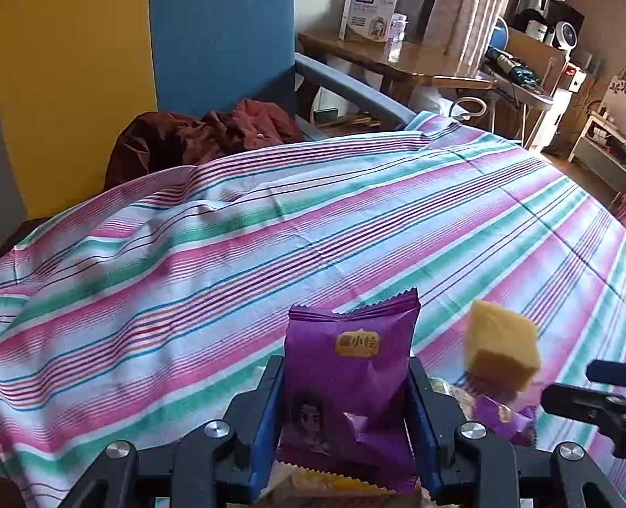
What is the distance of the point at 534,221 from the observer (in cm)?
41.7

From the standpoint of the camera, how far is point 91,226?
324mm

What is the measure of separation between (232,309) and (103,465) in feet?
0.695

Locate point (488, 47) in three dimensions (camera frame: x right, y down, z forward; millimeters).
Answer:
(857, -1078, 1323)

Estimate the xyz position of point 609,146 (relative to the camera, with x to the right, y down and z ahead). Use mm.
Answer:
(2148, -853, 1688)

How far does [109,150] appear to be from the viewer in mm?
658

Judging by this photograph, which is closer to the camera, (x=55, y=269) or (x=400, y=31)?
(x=55, y=269)

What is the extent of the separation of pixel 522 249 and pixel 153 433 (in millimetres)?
433

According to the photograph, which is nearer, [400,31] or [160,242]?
[160,242]

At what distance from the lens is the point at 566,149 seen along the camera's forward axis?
2.024 metres

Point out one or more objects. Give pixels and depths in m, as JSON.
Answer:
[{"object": "striped tablecloth", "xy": [179, 275], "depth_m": 0.269}, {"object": "glossy purple foil snack packet", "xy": [351, 385], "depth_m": 0.091}]

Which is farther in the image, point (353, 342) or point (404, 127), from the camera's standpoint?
point (404, 127)

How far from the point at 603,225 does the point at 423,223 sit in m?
0.420

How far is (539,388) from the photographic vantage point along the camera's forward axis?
0.235 metres

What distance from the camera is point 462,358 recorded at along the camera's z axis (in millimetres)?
256

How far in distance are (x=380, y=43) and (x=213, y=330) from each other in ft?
3.665

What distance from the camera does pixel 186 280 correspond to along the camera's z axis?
272mm

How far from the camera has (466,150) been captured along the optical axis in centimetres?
53.1
